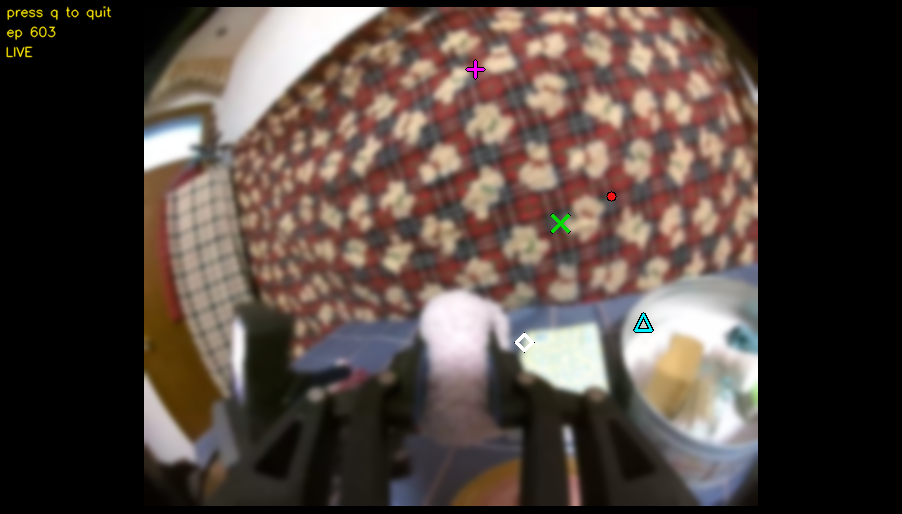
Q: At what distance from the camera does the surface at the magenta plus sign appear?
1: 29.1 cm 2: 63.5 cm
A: 1: 29.1 cm
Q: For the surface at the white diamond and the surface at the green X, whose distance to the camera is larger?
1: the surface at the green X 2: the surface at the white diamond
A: 1: the surface at the green X
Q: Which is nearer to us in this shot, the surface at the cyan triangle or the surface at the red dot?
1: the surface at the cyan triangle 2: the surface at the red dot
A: 1: the surface at the cyan triangle
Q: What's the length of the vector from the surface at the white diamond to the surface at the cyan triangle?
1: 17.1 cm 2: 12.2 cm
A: 1: 17.1 cm
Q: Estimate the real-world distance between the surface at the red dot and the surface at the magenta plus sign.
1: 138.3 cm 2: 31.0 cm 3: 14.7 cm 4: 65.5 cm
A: 2: 31.0 cm
